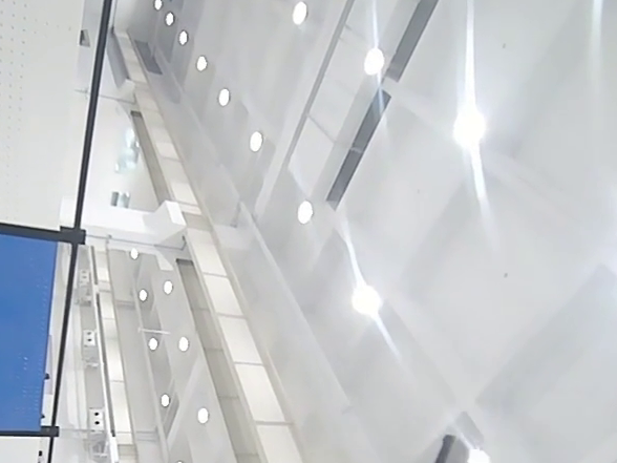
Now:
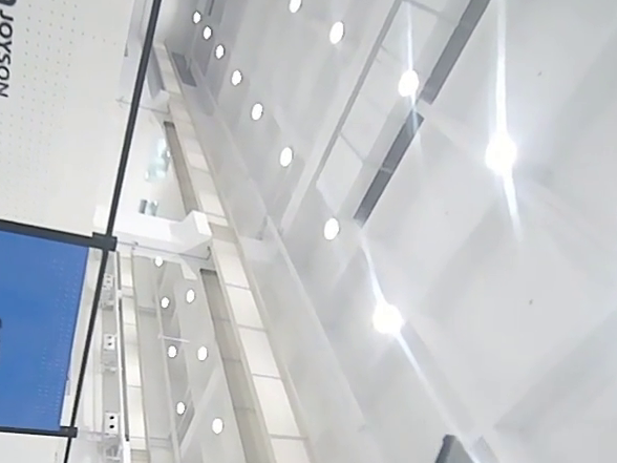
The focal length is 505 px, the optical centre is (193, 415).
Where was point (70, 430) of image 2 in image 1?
[52, 430]
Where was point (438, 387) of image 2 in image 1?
[418, 365]
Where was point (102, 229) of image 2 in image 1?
[69, 222]
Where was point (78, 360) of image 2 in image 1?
[54, 358]
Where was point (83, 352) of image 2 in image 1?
[59, 349]
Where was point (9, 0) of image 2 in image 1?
out of view
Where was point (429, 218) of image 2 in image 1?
[401, 197]
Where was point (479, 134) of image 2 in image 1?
[446, 110]
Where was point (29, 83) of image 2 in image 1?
out of view
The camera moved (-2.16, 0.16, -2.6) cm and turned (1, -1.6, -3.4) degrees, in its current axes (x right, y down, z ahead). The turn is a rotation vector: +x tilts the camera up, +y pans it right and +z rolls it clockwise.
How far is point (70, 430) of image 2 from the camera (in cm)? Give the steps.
Match in image 1: (52, 430)
Lens distortion: small
Corrected for the turn = (52, 430) rotated by (-1, 1.6, 3.4) degrees = (66, 431)
Parallax in x = 66 - 70 = -4 px, too small to triangulate
Depth ≈ 334.6 cm
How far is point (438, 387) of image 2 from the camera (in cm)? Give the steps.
Match in image 1: (418, 365)
Lens distortion: small
Corrected for the turn = (418, 365) rotated by (-1, 1.6, 3.4) degrees = (437, 387)
Parallax in x = 437 - 438 = -1 px, too small to triangulate
Depth ≈ 520.4 cm
